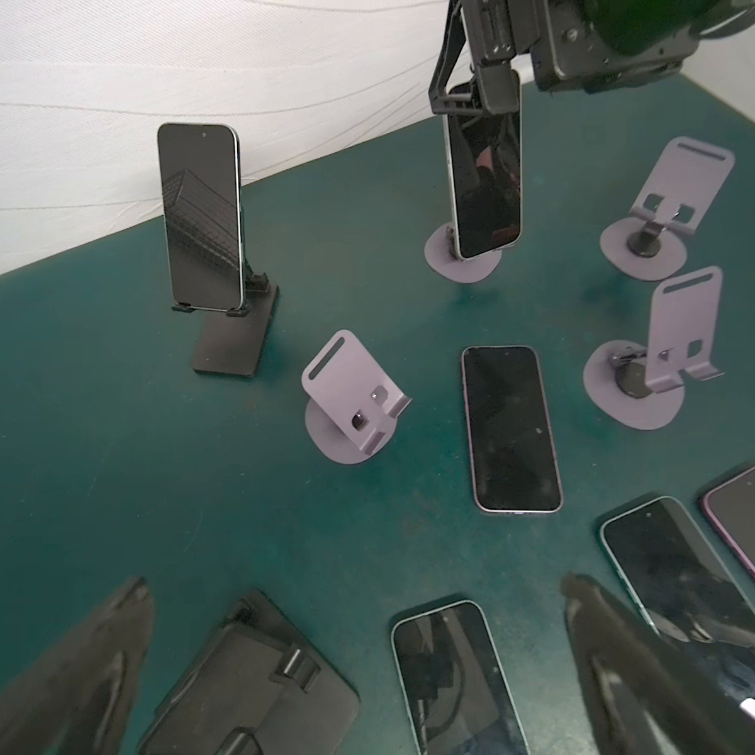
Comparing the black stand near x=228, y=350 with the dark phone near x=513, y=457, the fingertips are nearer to the dark phone.
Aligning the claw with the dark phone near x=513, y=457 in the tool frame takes 14.0 cm to the right and 14.6 cm down.
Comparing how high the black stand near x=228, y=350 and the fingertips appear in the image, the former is higher.
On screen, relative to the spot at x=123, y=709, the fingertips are higher.
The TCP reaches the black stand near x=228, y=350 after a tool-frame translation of 13.0 cm to the left, 10.0 cm down and 34.3 cm forward.
